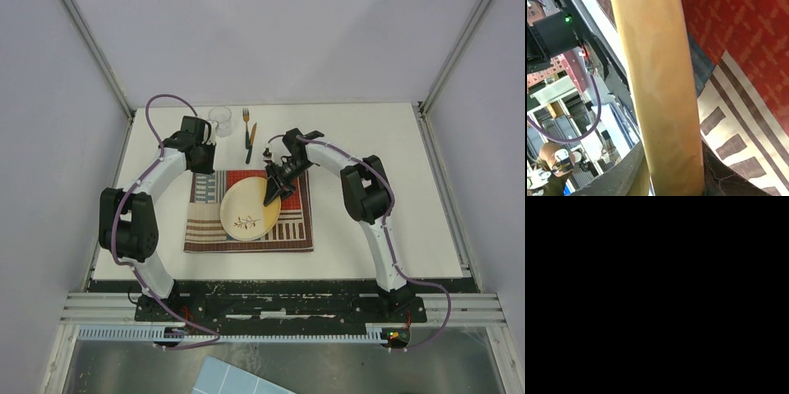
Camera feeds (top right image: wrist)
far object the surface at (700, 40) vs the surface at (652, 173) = surface at (700, 40)
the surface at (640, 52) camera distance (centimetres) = 7.7
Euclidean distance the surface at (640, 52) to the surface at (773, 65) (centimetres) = 8.1
